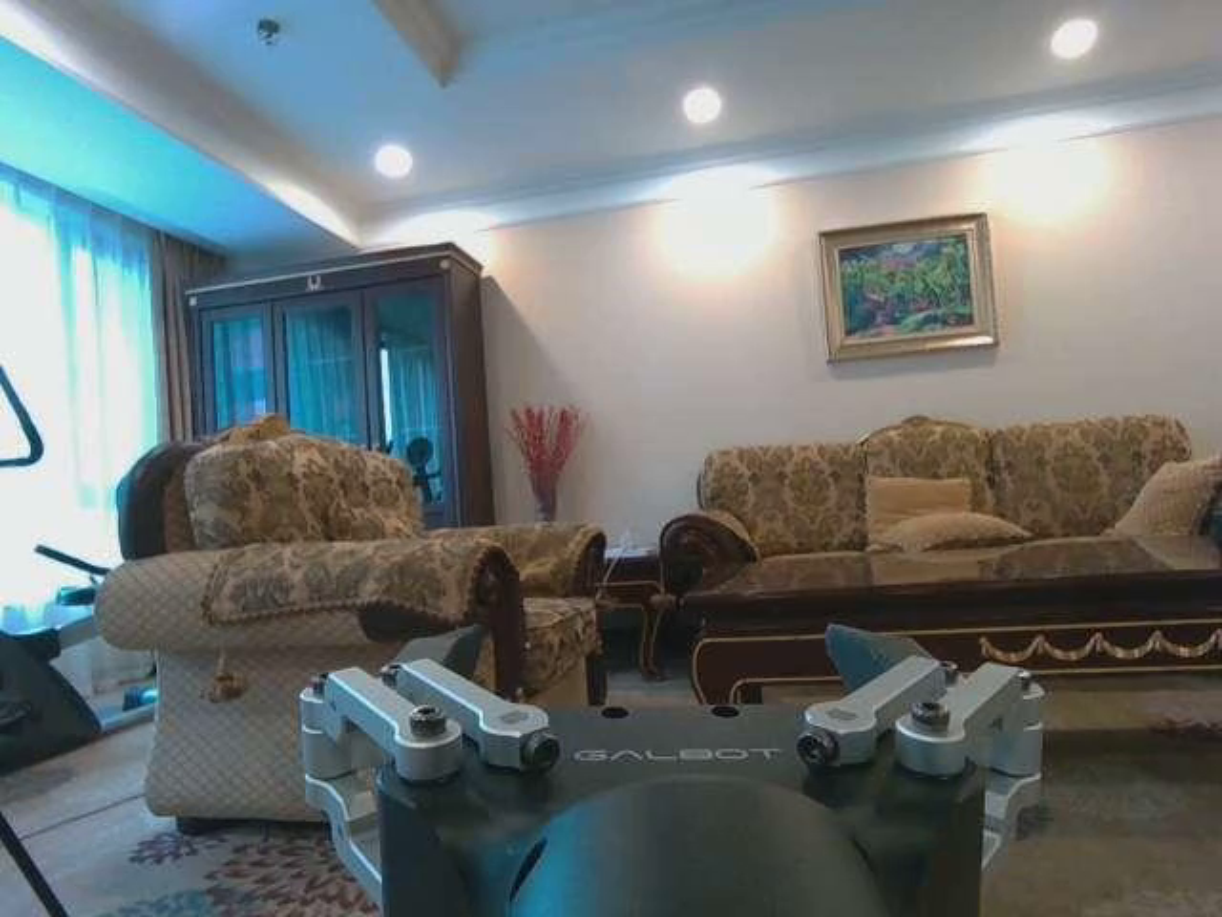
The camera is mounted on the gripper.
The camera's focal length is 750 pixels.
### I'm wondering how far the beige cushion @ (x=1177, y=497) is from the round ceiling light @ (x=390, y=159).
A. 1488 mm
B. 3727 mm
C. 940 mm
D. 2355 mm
B

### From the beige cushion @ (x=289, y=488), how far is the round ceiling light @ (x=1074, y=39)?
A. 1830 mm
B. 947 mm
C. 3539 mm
C

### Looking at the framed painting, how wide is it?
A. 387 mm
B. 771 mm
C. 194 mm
B

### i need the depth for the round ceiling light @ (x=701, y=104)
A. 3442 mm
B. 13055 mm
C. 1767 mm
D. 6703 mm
A

